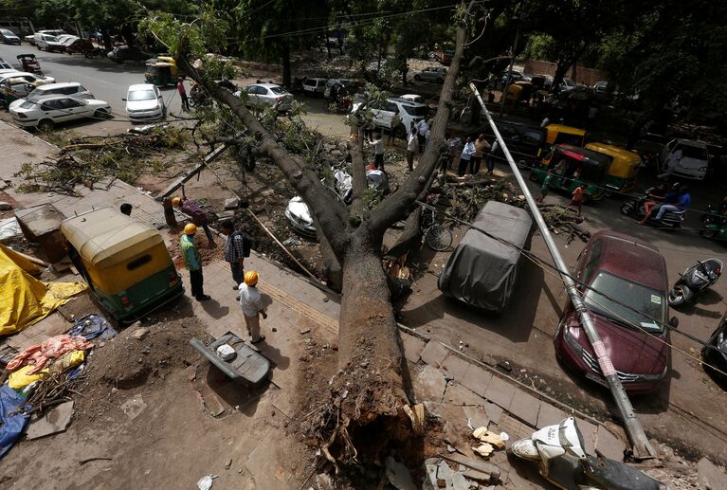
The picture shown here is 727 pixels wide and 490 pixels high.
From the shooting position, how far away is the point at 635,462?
204 inches

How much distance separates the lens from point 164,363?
6.09 m

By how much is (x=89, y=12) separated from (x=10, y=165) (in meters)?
22.4

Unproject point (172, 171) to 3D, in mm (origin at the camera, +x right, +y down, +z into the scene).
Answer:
(-7481, -2903, 13820)

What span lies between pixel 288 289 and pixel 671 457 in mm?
7453

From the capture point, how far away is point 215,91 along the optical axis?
11.1 meters

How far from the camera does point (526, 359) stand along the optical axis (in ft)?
23.9

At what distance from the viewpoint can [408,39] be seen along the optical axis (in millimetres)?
20766

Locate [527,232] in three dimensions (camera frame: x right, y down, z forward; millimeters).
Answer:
(4007, -301, 8602)

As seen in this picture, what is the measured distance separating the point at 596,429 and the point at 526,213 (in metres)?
5.39

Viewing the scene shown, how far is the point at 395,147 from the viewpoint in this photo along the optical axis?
1756cm

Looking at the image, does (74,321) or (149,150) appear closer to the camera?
(74,321)

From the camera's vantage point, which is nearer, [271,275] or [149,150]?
[271,275]

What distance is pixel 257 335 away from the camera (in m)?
6.61

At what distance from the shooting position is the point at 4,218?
33.8ft

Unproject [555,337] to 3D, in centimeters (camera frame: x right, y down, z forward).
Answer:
(406, 196, 743)

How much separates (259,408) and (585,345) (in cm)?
602

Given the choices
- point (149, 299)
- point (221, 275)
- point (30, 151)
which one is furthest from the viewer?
point (30, 151)

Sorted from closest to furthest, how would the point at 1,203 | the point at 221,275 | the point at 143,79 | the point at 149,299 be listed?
the point at 149,299
the point at 221,275
the point at 1,203
the point at 143,79

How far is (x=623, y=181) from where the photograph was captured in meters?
13.5

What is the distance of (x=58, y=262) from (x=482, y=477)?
1004cm

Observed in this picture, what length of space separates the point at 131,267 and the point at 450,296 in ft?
21.4

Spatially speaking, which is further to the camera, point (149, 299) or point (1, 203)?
point (1, 203)
